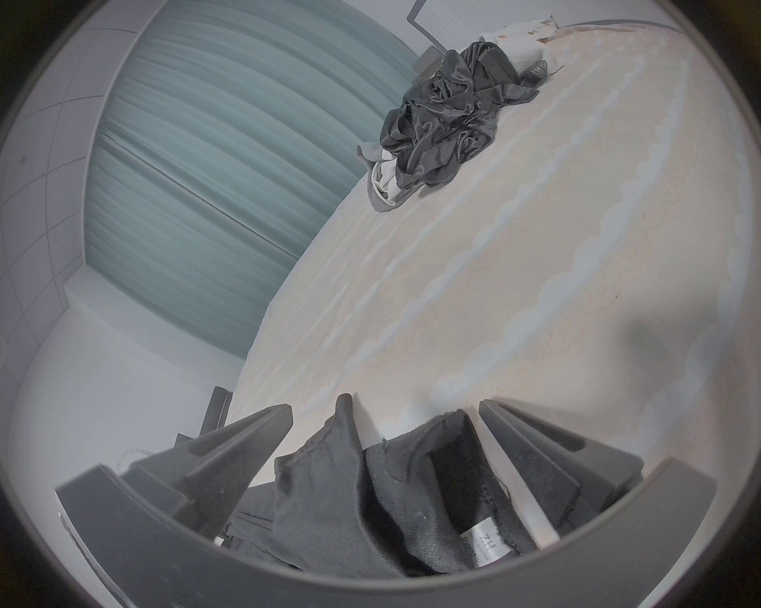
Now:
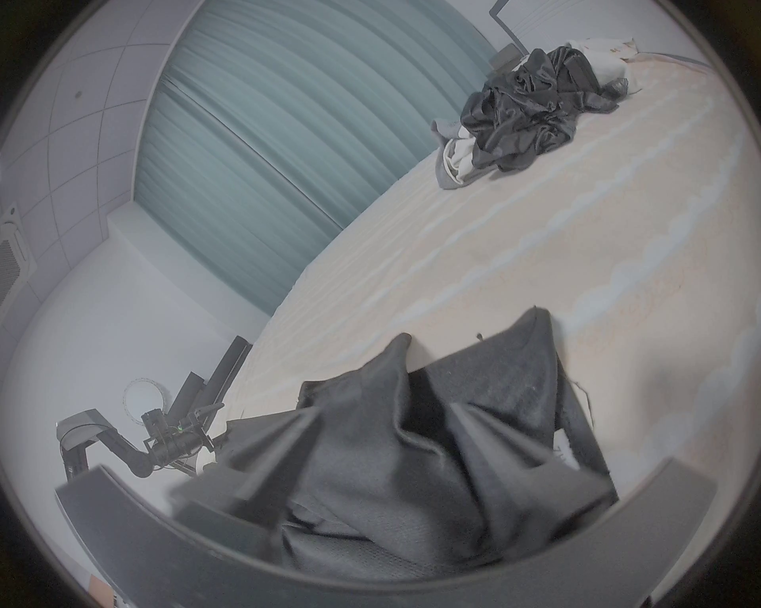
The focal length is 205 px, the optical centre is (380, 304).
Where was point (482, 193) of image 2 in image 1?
[412, 213]
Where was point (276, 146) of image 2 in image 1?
[217, 188]
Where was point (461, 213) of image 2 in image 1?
[396, 239]
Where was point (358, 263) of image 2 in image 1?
[313, 299]
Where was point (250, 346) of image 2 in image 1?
[230, 394]
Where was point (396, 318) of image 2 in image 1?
[349, 361]
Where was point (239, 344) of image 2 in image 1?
[219, 395]
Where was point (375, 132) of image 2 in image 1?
[312, 158]
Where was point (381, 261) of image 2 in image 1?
[332, 297]
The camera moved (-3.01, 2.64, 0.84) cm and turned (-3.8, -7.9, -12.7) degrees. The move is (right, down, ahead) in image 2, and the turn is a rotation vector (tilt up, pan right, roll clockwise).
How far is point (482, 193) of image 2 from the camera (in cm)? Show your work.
In image 1: (412, 213)
Lens distortion: too large to triangulate
Estimated depth ≈ 24.2 cm
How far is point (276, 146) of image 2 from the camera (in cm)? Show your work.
In image 1: (217, 188)
Lens distortion: too large to triangulate
Estimated depth ≈ 119.9 cm
